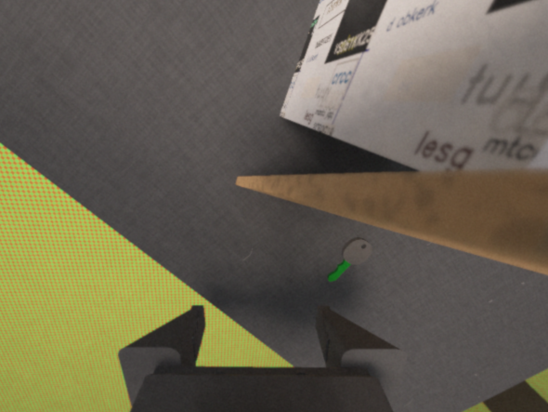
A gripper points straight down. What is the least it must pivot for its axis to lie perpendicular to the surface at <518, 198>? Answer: 90 degrees
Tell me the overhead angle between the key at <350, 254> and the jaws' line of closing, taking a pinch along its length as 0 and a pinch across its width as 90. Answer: 53 degrees
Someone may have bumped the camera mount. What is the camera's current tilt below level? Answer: 66 degrees
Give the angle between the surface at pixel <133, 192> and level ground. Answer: 0 degrees
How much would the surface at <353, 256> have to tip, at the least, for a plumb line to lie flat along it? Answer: 90 degrees
